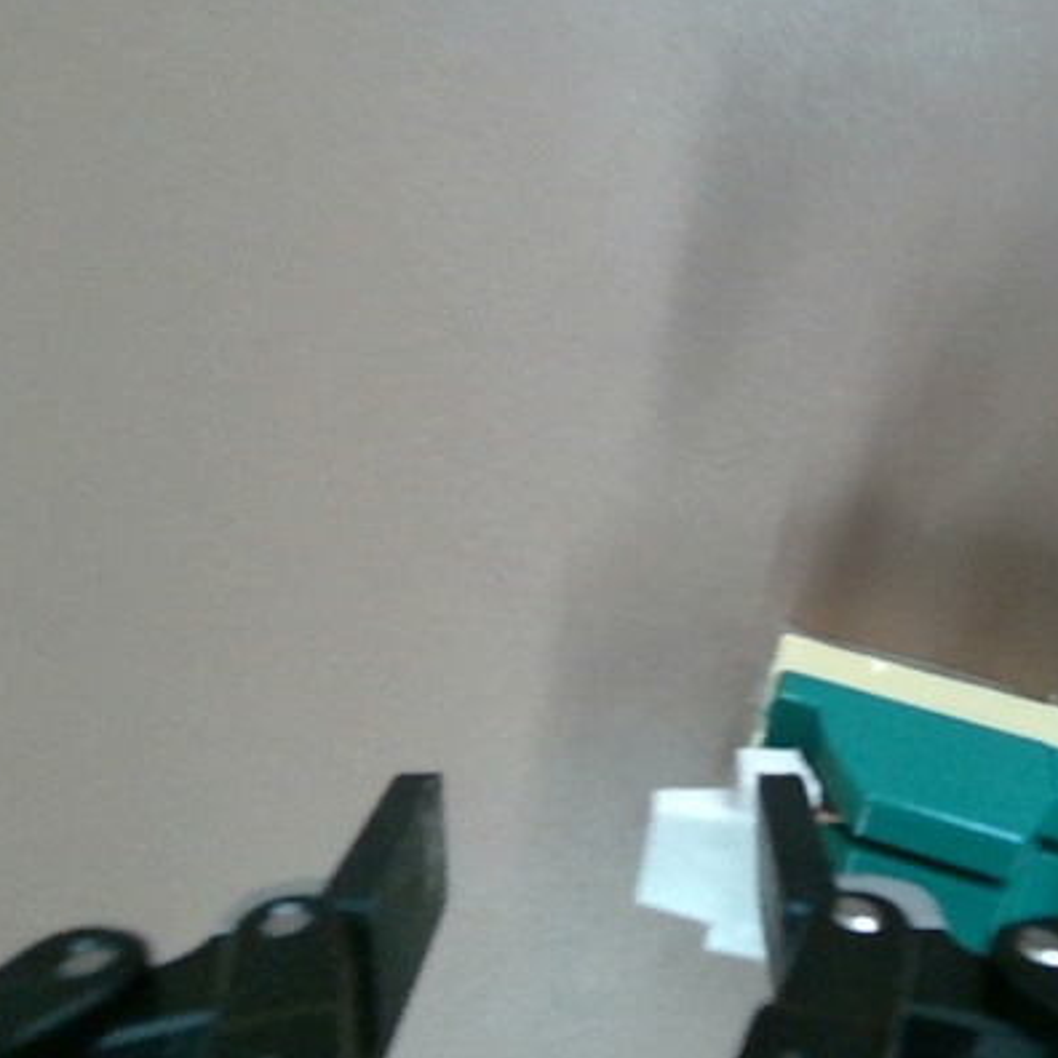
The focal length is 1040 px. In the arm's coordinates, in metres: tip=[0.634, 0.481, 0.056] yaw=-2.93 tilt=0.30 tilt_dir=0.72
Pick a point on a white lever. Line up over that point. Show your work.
White lever: pixel (698, 856)
Where the gripper would land: (682, 676)
Gap right in the image ≈ 0.015 m
Gap up in the image ≈ -0.006 m
Image right, in the arm's axes = (cos(yaw), sin(yaw)) = (cos(-2.93), sin(-2.93)) = (-0.978, -0.210)
Image up, in the arm's axes = (-sin(yaw), cos(yaw)) = (0.210, -0.978)
Move = gap right × image right + gap up × image up = 0.015 × (-0.978, -0.210) + (-0.006) × (0.210, -0.978) = (-0.016, 0.003) m
New position = tip + move = (0.634, 0.481) + (-0.016, 0.003) = (0.618, 0.484) m
Length of the move = √((-0.016)² + 0.003²) = 0.016 m
Lined up to begin with (within 0.02 m)? 0.016 < 0.02, so yes
